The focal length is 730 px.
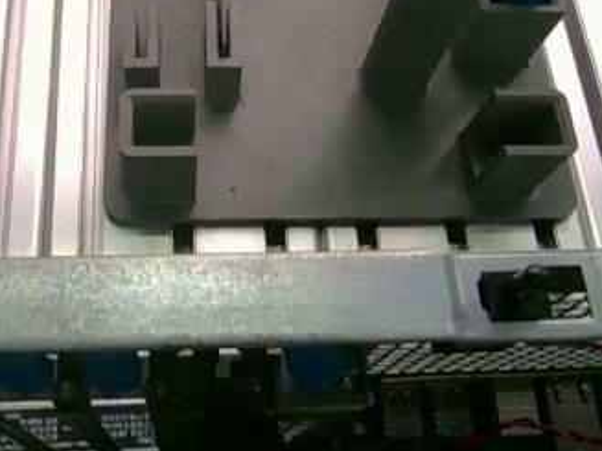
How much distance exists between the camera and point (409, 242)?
32.4 cm

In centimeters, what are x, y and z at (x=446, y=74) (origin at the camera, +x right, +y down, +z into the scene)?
(6.7, -7.1, 35.4)

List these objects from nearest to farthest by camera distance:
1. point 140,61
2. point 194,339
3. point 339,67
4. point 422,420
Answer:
1. point 194,339
2. point 422,420
3. point 140,61
4. point 339,67

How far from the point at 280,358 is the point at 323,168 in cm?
17.5

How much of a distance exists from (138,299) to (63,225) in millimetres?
195

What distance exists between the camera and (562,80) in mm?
370

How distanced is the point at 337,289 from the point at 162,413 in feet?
0.203

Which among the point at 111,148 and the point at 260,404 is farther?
the point at 111,148

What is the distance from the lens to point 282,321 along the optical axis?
12.5 cm

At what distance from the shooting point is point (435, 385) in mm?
258

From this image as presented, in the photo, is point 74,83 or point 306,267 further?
point 74,83

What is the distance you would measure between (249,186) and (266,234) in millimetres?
22

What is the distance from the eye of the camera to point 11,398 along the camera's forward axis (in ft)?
0.492

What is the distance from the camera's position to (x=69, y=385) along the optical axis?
152 mm

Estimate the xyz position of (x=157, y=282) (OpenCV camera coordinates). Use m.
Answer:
(-0.025, 0.010, 0.123)

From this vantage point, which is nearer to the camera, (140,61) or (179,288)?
(179,288)

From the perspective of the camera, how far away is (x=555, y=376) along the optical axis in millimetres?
257

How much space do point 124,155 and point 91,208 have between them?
4.5cm

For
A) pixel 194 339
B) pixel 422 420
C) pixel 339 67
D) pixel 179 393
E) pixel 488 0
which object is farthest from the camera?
pixel 339 67

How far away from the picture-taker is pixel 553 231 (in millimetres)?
338

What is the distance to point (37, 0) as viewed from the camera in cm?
34.3

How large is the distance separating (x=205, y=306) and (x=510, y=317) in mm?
54

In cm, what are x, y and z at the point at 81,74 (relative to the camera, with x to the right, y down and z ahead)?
(-10.3, -7.1, 33.2)
